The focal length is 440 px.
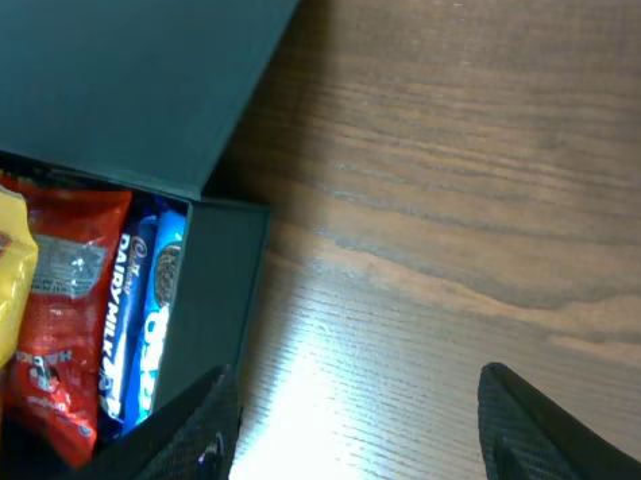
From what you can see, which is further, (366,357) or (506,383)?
(366,357)

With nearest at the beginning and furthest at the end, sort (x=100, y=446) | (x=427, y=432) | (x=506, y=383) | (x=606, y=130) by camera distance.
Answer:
(x=506, y=383) → (x=606, y=130) → (x=427, y=432) → (x=100, y=446)

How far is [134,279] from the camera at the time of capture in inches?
9.91

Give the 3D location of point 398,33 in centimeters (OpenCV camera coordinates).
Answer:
(4.4, -11.6, 24.2)

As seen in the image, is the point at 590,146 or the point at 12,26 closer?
the point at 590,146

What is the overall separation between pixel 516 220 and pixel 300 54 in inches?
6.14

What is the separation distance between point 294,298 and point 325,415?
0.072 meters

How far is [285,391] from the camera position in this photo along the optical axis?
0.268m

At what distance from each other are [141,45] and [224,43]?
0.046m

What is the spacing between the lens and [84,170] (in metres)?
0.207

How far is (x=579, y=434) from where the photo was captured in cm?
6.0

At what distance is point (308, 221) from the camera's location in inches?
10.24

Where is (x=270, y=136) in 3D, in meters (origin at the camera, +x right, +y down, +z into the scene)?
(-0.029, -0.062, 0.265)

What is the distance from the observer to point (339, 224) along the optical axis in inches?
10.03

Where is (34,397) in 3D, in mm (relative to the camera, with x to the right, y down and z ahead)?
(-155, 86, 249)

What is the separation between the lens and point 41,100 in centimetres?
23.0

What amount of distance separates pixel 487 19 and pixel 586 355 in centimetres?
18.5

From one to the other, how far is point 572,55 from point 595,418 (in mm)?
189

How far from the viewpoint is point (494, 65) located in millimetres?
227

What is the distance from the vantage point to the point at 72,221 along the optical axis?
0.844 feet

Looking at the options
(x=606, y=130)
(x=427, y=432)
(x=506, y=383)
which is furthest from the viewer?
(x=427, y=432)

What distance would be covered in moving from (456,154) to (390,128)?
0.130 feet
